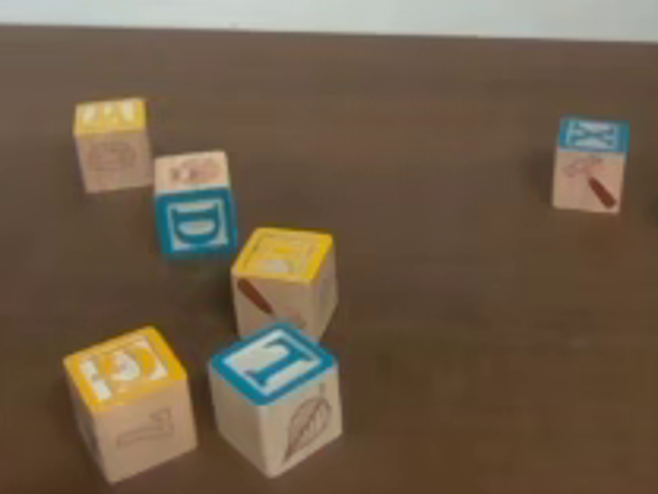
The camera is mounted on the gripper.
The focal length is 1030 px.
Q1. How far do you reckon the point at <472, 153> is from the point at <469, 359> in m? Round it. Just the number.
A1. 0.16

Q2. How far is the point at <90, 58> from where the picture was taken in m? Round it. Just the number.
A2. 0.62

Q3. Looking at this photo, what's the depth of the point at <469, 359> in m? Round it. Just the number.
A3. 0.38

